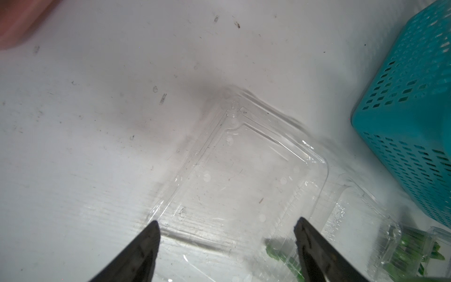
Quick sanity check: is the turquoise basket seen at (401, 116) closer than 40 cm to the end effector tips? Answer yes or no.

Yes.

